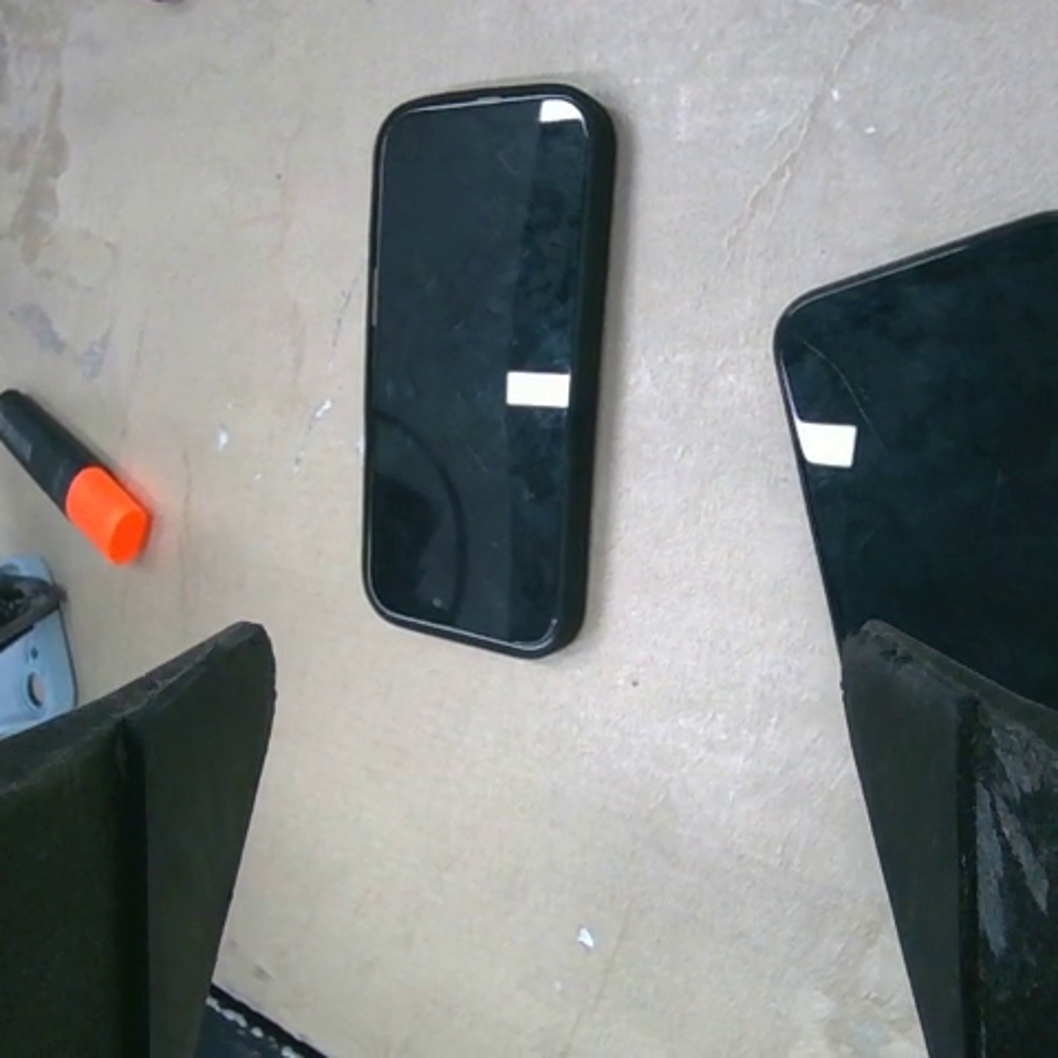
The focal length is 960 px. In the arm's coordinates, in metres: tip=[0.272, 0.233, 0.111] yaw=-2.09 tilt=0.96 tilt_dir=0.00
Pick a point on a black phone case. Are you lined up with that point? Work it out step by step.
Black phone case: pixel (594, 281)
Spot straight below the gripper: (800, 573)
Gap right in the image ≈ -0.053 m
Gap up in the image ≈ 0.072 m
Image right, in the arm's axes = (cos(yaw), sin(yaw)) = (cos(-2.09), sin(-2.09)) = (-0.496, -0.868)
Image up, in the arm's axes = (-sin(yaw), cos(yaw)) = (0.868, -0.496)
Move = gap right · image right + gap up · image up = -0.053 · (-0.496, -0.868) + 0.072 · (0.868, -0.496) = (0.089, 0.010) m
Target = tip + move = (0.272, 0.233) + (0.089, 0.010) = (0.361, 0.243) m
Distance to move = √(0.089² + 0.010²) = 0.090 m
Lined up (within 0.02 m)? 0.090 ≥ 0.02, so no
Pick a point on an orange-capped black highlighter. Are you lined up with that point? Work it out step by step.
Orange-capped black highlighter: pixel (47, 450)
Spot straight below the gripper: (800, 573)
Gap right in the image ≈ -0.308 m
Gap up in the image ≈ 0.029 m
Image right, in the arm's axes = (cos(yaw), sin(yaw)) = (cos(-2.09), sin(-2.09)) = (-0.496, -0.868)
Image up, in the arm's axes = (-sin(yaw), cos(yaw)) = (0.868, -0.496)
Move = gap right · image right + gap up · image up = -0.308 · (-0.496, -0.868) + 0.029 · (0.868, -0.496) = (0.178, 0.253) m
Target = tip + move = (0.272, 0.233) + (0.178, 0.253) = (0.450, 0.486) m
Distance to move = √(0.178² + 0.253²) = 0.309 m
Lined up (within 0.02 m)? 0.309 ≥ 0.02, so no
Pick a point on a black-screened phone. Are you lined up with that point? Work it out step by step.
Black-screened phone: pixel (494, 159)
Spot straight below the gripper: (800, 573)
Gap right in the image ≈ -0.080 m
Gap up in the image ≈ 0.106 m
Image right, in the arm's axes = (cos(yaw), sin(yaw)) = (cos(-2.09), sin(-2.09)) = (-0.496, -0.868)
Image up, in the arm's axes = (-sin(yaw), cos(yaw)) = (0.868, -0.496)
Move = gap right · image right + gap up · image up = -0.080 · (-0.496, -0.868) + 0.106 · (0.868, -0.496) = (0.132, 0.017) m
Target = tip + move = (0.272, 0.233) + (0.132, 0.017) = (0.404, 0.250) m
Distance to move = √(0.132² + 0.017²) = 0.133 m
Lined up (within 0.02 m)? 0.133 ≥ 0.02, so no
